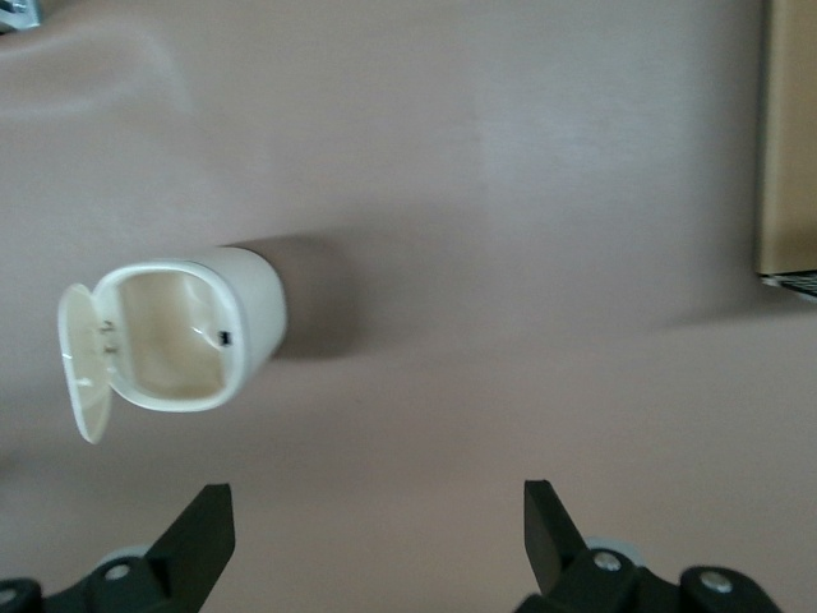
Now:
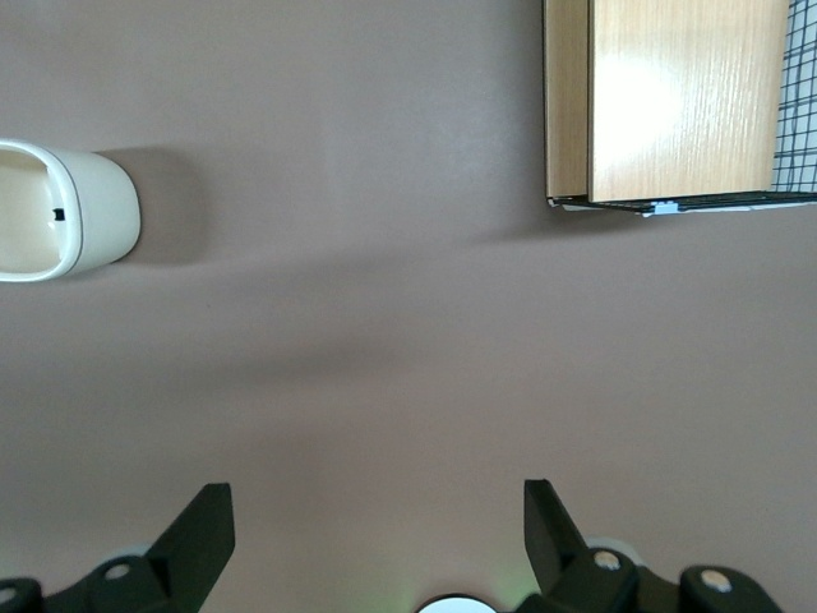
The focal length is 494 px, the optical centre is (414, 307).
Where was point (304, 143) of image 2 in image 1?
[467, 221]
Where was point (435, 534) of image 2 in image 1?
out of view
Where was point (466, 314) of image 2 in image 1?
[653, 404]
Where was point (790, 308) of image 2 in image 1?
out of view
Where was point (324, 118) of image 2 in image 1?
[491, 191]
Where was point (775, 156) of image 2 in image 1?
out of view
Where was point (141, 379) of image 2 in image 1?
[286, 475]
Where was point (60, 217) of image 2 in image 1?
[227, 341]
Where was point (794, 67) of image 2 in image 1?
out of view
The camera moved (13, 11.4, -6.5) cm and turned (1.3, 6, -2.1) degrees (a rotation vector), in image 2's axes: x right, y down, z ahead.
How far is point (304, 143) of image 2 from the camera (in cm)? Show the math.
Match in image 1: (467, 221)
Lens distortion: small
Corrected for the turn = (467, 221) rotated by (-1.3, -6, 2.1) degrees = (418, 234)
Shift in x = 418 − 304 = 114 px
Pixels from centre = 418 − 414 = 4 px
Depth = (focal length × move right − pixels from centre × move ahead) / shift = (494 × 13 − 4 × (-6.5)) / 114 = (6422 − (-26)) / 114 = 6448 / 114 = 56.6 cm
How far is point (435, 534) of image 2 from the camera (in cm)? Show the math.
Match in image 1: out of view, so can't triangulate
Estimated depth ≈ 67.5 cm
